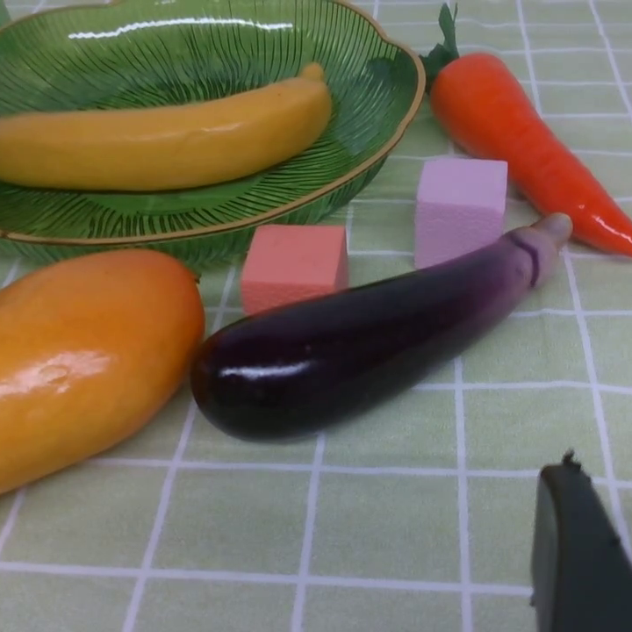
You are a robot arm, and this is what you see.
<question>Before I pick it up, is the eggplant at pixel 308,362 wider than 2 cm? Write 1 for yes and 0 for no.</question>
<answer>1</answer>
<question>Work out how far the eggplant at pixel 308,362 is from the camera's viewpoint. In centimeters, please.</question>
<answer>About 25 cm</answer>
